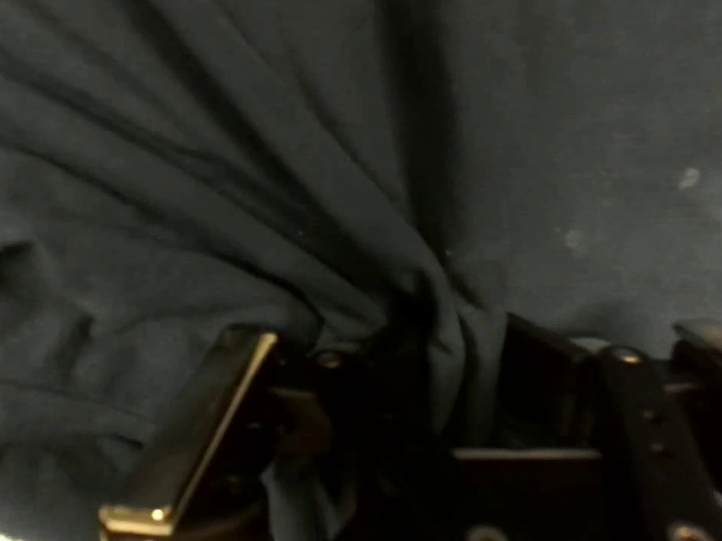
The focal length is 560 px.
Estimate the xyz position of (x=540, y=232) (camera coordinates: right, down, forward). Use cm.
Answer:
(4.7, -1.0, 14.6)

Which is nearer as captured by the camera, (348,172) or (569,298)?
(348,172)

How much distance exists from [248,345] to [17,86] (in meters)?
0.075

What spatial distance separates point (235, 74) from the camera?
0.122 m

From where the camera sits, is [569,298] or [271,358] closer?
[271,358]

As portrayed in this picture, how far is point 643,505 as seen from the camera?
0.239 feet

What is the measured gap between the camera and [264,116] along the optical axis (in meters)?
0.126

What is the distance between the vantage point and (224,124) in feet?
0.421

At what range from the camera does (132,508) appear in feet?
0.261

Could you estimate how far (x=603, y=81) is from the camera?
13.1 cm

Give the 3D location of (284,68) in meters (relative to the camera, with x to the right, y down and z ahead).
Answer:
(-0.017, -0.045, 0.125)

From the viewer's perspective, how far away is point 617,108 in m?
0.134

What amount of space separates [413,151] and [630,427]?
7.7 cm

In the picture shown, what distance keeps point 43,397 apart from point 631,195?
0.159m

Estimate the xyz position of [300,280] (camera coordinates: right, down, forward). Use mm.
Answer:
(-15, 3, 141)

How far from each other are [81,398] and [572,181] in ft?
0.448

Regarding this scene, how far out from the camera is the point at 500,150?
134 millimetres

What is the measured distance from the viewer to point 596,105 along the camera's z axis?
0.133 meters

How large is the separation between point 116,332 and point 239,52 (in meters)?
0.075

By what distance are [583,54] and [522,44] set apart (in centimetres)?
1.5
